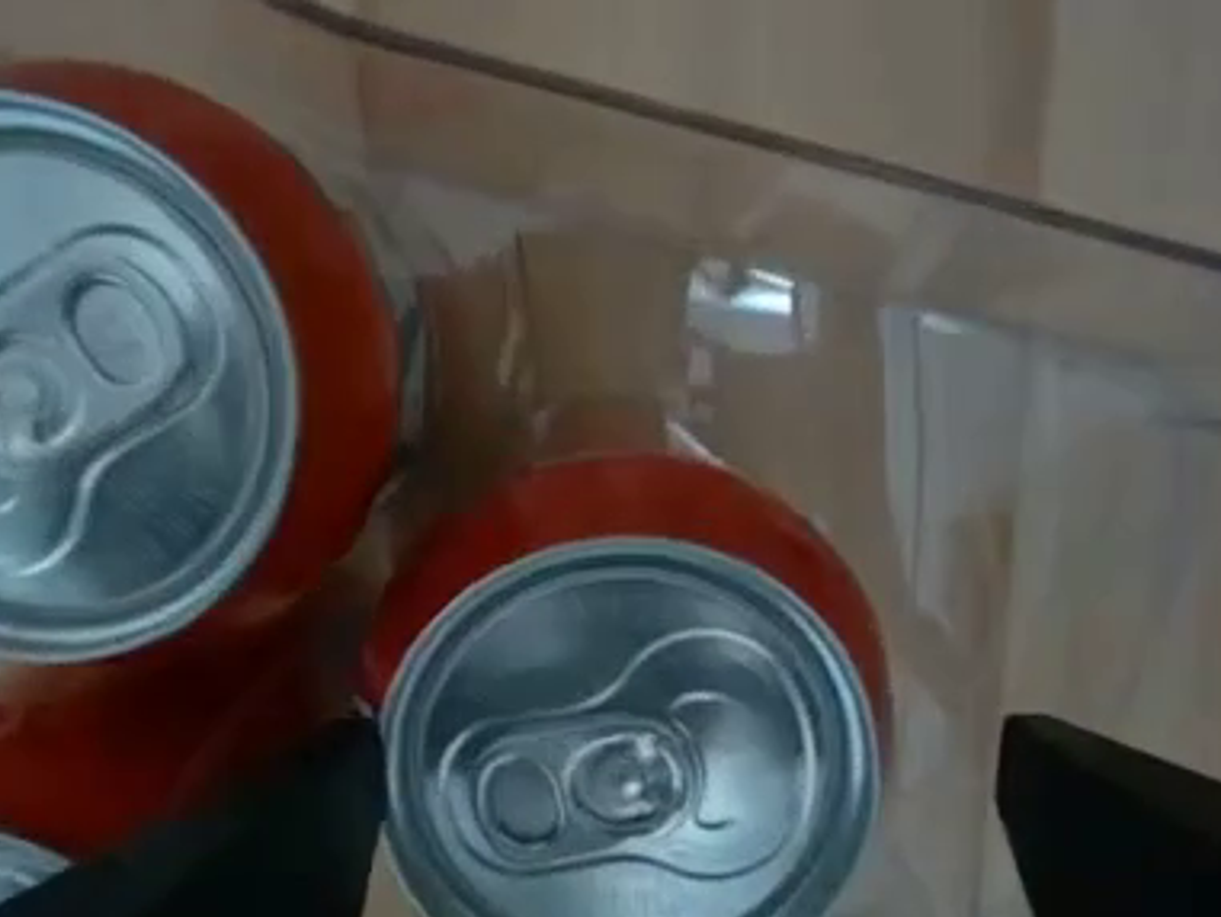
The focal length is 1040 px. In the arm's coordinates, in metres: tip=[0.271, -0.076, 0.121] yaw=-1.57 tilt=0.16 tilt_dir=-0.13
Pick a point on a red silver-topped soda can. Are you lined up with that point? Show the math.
Red silver-topped soda can: at (639, 761)
Spot straight below the gripper: (677, 759)
Gap right in the picture: about -0.004 m
Gap up in the picture: about -0.001 m
Picture right, in the arm's axes = (cos(yaw), sin(yaw)) = (cos(-1.57), sin(-1.57)) = (0.001, -1.000)
Picture up, in the arm's axes = (-sin(yaw), cos(yaw)) = (1.000, 0.001)
Move = gap right * picture right + gap up * picture up = -0.004 * (0.001, -1.000) + (-0.001) * (1.000, 0.001) = (-0.001, 0.004) m
Goal = tip + move = (0.271, -0.076) + (-0.001, 0.004) = (0.270, -0.072) m
Distance to move = sqrt((-0.001)^2 + 0.004^2) = 0.004 m
Lined up (within 0.02 m)? 0.004 < 0.02, so yes
